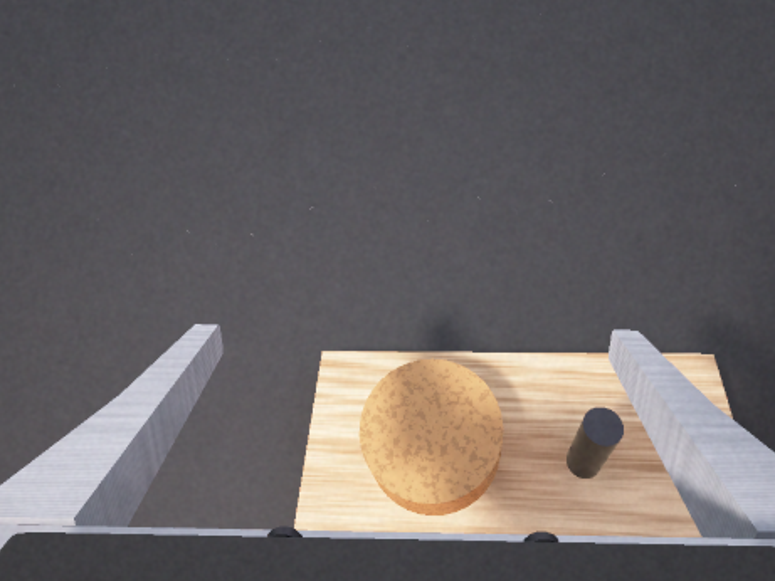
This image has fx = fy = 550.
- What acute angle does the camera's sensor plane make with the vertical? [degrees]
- About 57°
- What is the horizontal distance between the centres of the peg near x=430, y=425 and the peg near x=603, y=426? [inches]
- About 2.3 inches
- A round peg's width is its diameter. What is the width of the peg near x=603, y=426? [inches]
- About 0.5 inches
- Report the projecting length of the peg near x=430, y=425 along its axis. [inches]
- About 0.8 inches
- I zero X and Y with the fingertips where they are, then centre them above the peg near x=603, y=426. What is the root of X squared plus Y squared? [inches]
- About 2.2 inches
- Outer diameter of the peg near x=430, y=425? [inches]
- About 2.1 inches
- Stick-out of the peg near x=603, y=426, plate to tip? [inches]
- About 1.6 inches
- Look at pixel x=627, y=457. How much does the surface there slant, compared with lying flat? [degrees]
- About 0°
